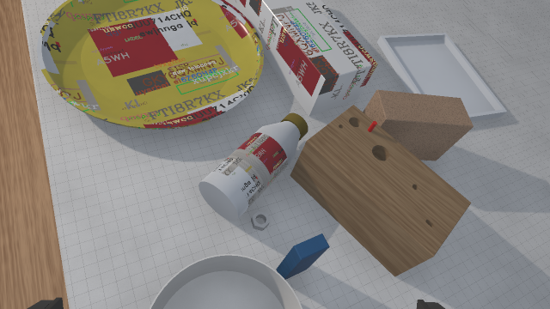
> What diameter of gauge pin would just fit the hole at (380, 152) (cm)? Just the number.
1.8
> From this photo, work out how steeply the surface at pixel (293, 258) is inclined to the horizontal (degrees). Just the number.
90
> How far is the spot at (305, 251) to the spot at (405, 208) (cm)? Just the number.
10.5
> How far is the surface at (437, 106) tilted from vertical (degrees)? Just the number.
90
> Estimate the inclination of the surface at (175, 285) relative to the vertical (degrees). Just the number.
5
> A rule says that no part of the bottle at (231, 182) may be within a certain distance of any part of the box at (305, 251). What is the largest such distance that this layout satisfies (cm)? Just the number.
5.5
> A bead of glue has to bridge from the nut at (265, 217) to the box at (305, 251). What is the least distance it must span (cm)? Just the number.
3.9
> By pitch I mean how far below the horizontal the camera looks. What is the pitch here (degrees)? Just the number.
55
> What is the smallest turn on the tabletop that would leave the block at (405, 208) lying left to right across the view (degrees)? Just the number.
45
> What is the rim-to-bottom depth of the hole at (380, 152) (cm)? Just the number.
1.7
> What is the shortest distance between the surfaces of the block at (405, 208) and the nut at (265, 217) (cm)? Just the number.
5.4
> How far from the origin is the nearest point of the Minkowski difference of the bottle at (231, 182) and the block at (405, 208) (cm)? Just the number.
0.5
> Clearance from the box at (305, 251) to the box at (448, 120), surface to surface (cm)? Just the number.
14.7
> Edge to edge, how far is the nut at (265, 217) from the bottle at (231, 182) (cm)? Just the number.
1.0
